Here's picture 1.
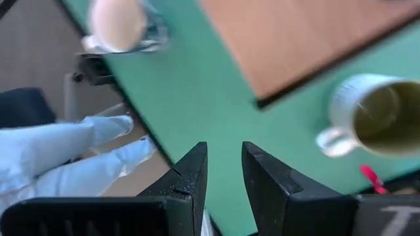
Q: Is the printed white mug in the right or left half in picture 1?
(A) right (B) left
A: (A)
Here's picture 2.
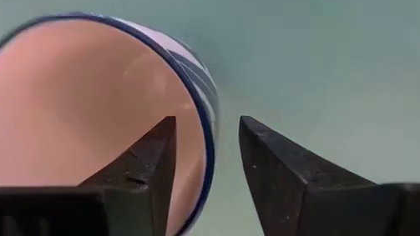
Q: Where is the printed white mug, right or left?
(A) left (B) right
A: (A)
